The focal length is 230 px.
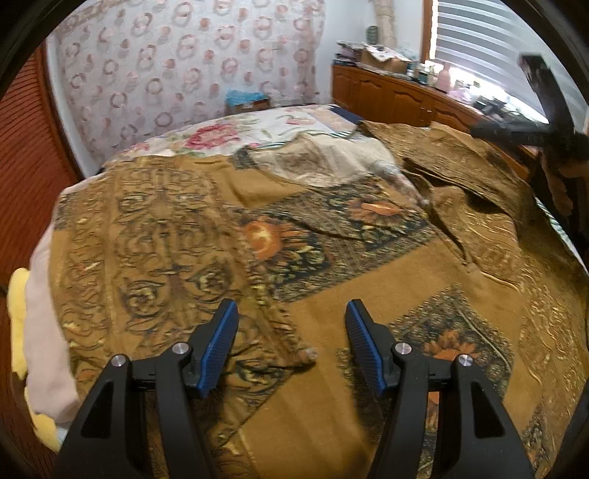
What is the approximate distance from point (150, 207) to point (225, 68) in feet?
6.241

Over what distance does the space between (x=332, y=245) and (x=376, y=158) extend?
0.429 feet

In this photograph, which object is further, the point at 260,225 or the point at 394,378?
the point at 260,225

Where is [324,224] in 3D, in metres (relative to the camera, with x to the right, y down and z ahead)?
(0.023, -0.014, 0.158)

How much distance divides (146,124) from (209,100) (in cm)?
56.7

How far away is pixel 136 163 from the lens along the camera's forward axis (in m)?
0.159

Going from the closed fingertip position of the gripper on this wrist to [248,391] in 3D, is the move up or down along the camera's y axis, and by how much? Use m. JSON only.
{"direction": "down", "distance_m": 0.038}

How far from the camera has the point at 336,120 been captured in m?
1.064

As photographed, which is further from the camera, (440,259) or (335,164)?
(335,164)

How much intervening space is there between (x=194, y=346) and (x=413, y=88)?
1678 millimetres

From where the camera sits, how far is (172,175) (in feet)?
0.551

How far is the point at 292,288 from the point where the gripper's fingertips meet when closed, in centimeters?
0.9

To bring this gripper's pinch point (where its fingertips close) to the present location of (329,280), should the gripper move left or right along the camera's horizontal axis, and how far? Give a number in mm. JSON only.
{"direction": "right", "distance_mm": 23}

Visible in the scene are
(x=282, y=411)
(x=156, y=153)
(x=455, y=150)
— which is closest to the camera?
(x=282, y=411)

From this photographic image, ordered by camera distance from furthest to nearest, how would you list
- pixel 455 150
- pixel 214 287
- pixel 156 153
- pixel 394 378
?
1. pixel 156 153
2. pixel 455 150
3. pixel 214 287
4. pixel 394 378

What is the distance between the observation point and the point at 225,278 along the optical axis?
128 mm

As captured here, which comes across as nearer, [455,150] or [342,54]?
[455,150]

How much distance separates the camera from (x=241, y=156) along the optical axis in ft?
0.734

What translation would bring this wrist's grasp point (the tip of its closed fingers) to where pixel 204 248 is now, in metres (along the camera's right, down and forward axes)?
(-0.055, -0.033, 0.004)

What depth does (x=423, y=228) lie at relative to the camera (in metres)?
0.155

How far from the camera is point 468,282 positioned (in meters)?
0.122

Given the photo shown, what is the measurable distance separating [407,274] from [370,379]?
85mm

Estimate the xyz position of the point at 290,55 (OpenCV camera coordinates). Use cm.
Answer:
(-1.2, -162.5, 144.1)

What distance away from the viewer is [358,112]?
168.9cm

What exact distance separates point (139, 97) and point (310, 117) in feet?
4.535

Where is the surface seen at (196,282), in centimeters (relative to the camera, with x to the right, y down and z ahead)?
(-5.5, 2.2, 12.2)

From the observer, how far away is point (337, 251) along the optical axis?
148mm
